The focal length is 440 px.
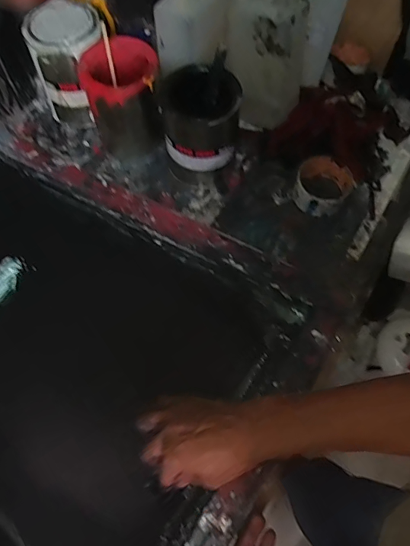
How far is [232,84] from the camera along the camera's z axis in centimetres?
57.7

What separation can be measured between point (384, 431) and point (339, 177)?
1.275 ft

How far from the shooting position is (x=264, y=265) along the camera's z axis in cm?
53.7

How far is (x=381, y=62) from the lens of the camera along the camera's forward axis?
28.48 inches

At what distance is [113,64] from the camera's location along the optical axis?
0.613 meters

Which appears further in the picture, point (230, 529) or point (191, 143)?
point (191, 143)

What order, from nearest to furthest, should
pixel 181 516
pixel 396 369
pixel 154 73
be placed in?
pixel 181 516 → pixel 154 73 → pixel 396 369

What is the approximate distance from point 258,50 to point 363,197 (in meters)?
0.260

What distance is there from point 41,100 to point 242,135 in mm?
346

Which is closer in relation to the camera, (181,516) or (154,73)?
(181,516)

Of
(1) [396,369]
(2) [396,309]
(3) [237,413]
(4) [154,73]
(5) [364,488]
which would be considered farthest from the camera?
(2) [396,309]

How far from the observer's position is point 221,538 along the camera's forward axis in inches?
16.30

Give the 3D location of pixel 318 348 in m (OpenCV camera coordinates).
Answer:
(0.126, 0.084, 0.486)

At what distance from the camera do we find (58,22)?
1.956ft

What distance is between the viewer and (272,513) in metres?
1.168

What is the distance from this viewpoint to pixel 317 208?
639 millimetres

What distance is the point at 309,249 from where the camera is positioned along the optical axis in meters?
0.620

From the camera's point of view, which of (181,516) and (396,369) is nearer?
(181,516)

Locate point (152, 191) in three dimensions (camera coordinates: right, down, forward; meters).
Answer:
(-0.080, -0.125, 0.669)

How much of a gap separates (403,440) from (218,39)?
556mm

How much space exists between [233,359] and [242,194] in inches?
10.29

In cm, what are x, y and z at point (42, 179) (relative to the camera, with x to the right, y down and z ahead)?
(-23.3, -13.5, 62.8)

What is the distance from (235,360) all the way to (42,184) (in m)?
0.373
